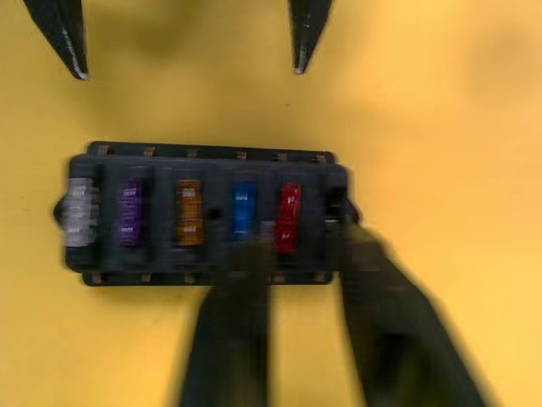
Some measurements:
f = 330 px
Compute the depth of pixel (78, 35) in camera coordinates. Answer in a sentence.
Pixel (78, 35) sits 0.100 metres from the camera.
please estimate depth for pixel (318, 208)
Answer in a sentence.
Pixel (318, 208) is at a depth of 0.117 metres.
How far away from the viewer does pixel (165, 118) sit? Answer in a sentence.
Pixel (165, 118) sits 0.134 metres from the camera.
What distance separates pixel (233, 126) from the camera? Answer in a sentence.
In this image, the depth of pixel (233, 126) is roughly 0.139 metres.
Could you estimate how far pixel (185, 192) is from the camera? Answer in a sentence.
The range from the camera to pixel (185, 192) is 0.108 metres.
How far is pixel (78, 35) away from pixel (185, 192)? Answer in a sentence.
The 3D distance between pixel (78, 35) and pixel (185, 192) comes to 0.058 metres.
